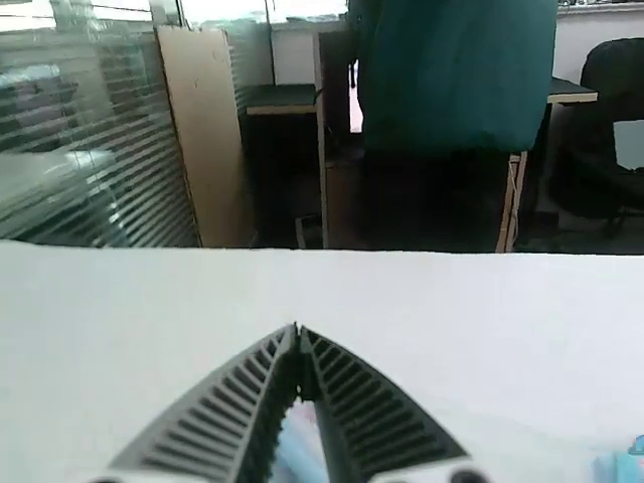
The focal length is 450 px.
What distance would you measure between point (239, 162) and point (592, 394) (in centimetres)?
132.6

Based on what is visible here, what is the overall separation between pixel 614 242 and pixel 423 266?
81.47 inches

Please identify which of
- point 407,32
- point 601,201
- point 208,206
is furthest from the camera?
point 601,201

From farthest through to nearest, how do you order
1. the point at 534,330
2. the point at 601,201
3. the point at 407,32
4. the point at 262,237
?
the point at 601,201, the point at 262,237, the point at 407,32, the point at 534,330

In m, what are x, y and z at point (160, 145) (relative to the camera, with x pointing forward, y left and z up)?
(1.008, 0.357, 0.214)

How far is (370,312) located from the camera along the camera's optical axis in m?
0.380

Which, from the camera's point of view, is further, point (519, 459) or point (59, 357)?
point (59, 357)

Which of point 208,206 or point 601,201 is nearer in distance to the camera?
point 208,206

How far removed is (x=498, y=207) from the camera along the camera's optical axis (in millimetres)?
1158

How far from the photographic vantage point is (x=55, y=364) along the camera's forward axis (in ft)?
1.172

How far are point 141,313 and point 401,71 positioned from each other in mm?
771

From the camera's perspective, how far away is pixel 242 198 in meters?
1.495

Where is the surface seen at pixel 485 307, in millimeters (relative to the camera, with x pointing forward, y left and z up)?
(372, -134, -53)

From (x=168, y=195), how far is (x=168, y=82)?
0.834ft

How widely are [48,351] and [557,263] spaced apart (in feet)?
1.482

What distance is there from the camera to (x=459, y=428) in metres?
0.264

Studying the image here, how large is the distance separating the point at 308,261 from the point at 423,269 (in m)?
0.119

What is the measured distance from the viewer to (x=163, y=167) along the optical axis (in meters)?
1.023

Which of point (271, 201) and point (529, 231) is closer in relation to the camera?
point (271, 201)

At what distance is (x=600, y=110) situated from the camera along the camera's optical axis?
6.604ft

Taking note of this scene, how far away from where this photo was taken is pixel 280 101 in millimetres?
1699

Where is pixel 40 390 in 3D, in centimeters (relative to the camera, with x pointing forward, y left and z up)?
(32.9, 20.3, -10.7)

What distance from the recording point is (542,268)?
419 mm
